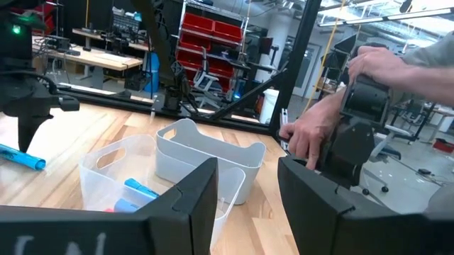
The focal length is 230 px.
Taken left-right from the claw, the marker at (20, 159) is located 34cm left.
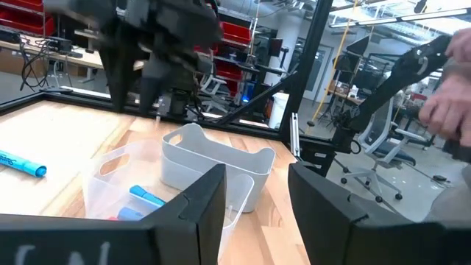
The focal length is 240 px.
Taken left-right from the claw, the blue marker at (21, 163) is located 34cm left.
